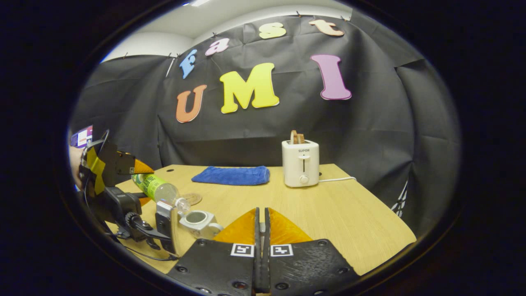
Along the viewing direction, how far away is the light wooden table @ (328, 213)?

Somewhere near 252 mm.

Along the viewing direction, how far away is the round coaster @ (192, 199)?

Somewhere near 357 mm.

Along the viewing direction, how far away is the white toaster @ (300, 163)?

Somewhere near 412 mm.

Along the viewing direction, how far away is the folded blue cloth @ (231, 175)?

Somewhere near 558 mm.

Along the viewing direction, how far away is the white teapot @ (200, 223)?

Somewhere near 172 mm.

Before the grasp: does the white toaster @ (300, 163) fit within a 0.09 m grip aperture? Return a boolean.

false

